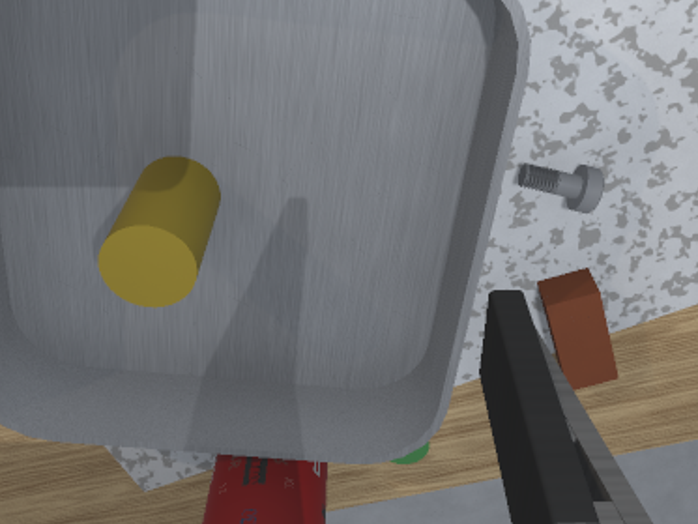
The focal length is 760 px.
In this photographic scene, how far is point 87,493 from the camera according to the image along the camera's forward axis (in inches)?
19.52

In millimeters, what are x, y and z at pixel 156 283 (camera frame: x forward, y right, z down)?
(323, -81, 9)

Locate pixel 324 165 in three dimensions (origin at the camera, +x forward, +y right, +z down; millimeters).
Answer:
(366, -12, -47)

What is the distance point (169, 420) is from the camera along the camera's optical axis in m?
0.41

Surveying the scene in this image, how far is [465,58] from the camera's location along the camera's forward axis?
0.34 m

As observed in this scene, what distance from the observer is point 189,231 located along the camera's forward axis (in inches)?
12.65

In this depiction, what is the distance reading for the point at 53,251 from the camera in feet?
1.29

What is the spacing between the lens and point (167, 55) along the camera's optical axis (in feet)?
1.11

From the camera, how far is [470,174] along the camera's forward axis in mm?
355

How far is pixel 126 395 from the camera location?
0.42 meters
